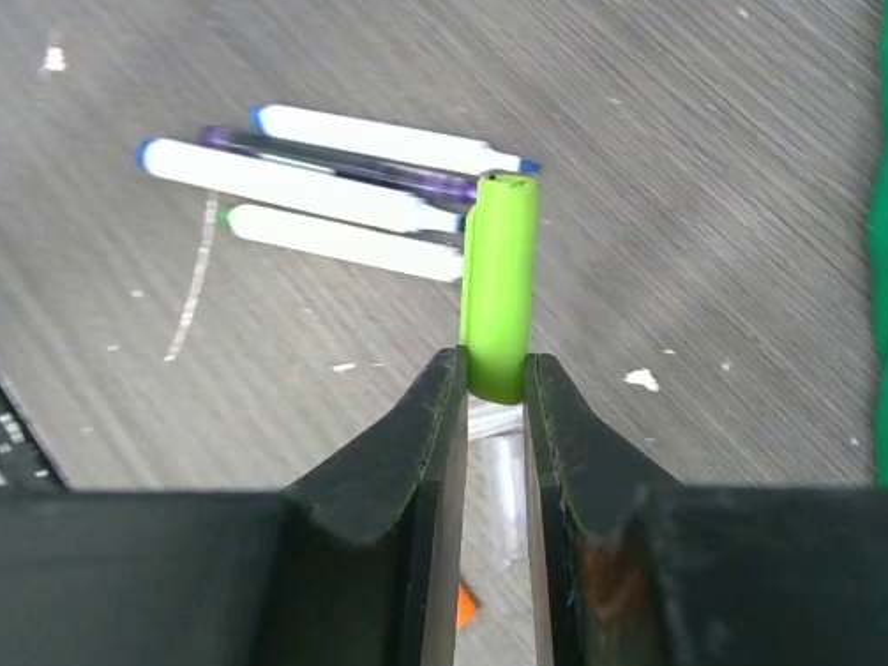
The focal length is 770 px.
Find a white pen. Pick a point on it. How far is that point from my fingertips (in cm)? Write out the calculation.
Where the fingertips would meet: at (492, 370), depth: about 14.9 cm
White pen: at (383, 140), depth: about 27.7 cm
Ahead = object depth - fingertip depth = 27.7 - 14.9 = 12.8 cm
Right of the fingertips: about -4.2 cm
Down from the fingertips: about -6.8 cm
Straight-line distance = sqrt(ahead^2 + right^2 + down^2) = sqrt(12.8^2 + (-4.2)^2 + (-6.8)^2) = 15.1 cm
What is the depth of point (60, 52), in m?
0.323
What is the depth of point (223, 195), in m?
0.296
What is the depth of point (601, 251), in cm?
26.2
